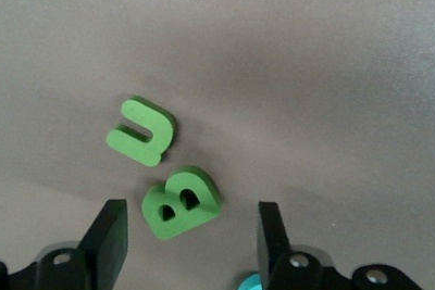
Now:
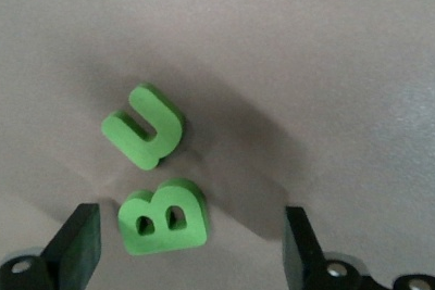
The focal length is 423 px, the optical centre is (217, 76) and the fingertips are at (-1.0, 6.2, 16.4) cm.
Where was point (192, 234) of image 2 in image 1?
[207, 209]
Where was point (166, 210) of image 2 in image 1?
[180, 194]
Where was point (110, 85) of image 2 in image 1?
[104, 105]
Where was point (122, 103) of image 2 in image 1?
[118, 118]
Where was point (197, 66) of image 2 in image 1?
[170, 70]
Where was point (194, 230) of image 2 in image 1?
[207, 206]
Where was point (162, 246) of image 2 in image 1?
[185, 225]
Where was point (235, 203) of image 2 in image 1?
[237, 175]
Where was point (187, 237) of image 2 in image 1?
[204, 213]
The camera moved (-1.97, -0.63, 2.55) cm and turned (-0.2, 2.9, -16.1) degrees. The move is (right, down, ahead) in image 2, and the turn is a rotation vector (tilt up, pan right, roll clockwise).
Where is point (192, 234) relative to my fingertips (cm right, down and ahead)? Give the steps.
In image 1: (207, 209)
Lens distortion: small
Corrected for the turn = (207, 209) rotated by (0.2, -2.9, 16.1) degrees = (149, 197)
Disparity in x = 149 − 192 = -43 px
Pixels from centre = 149 − 217 = -68 px
Depth = (focal length × move right − pixels from centre × move ahead) / disparity = (423 × (-1.97) − (-68) × 2.55) / (-43) = (-833.31 − (-173.4)) / (-43) = -659.91 / (-43) = 15.3 cm
Right of the camera = (x − centre x) × depth / focal length = (192 − 217) × 15.3 / 423 = -0.9 cm
Down from the camera = (y − centre y) × depth / focal length = (234 − 76) × 15.3 / 423 = 5.7 cm
From the fingertips = (right, down, depth) − fingertips = (-0.9, 5.7, 15.3) − (-1.0, 6.2, 16.4) = (0.1, -0.5, -1.1) cm
If I closed now, would that point be between the fingertips? yes
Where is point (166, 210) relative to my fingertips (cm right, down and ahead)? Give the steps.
In image 1: (180, 194)
Lens distortion: small
Corrected for the turn = (180, 194) rotated by (0.2, -2.9, 16.1) degrees = (127, 175)
Disparity in x = 127 − 166 = -39 px
Pixels from centre = 127 − 217 = -90 px
Depth = (focal length × move right − pixels from centre × move ahead) / disparity = (423 × (-1.97) − (-90) × 2.55) / (-39) = (-833.31 − (-229.5)) / (-39) = -603.81 / (-39) = 15.5 cm
Right of the camera = (x − centre x) × depth / focal length = (166 − 217) × 15.5 / 423 = -1.9 cm
Down from the camera = (y − centre y) × depth / focal length = (210 − 76) × 15.5 / 423 = 4.9 cm
From the fingertips = (right, down, depth) − fingertips = (-1.9, 4.9, 15.5) − (-1.0, 6.2, 16.4) = (-0.9, -1.3, -0.9) cm
If I closed now, would that point be between the fingertips? maybe
